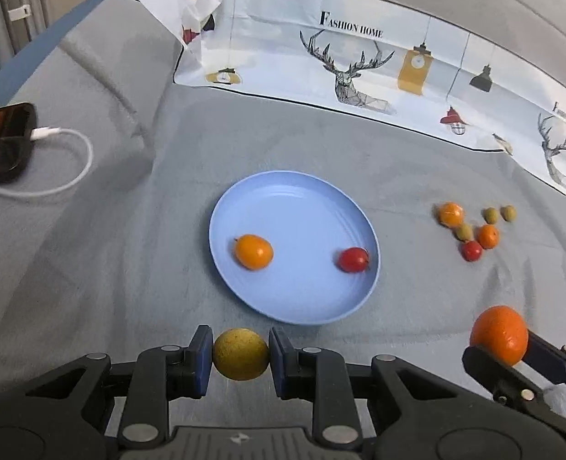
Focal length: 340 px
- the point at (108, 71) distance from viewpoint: 27.0 cm
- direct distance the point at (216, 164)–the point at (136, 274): 17.8 cm
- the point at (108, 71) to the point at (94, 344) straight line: 24.9 cm
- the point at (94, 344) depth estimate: 22.0 cm
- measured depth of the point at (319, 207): 40.6 cm
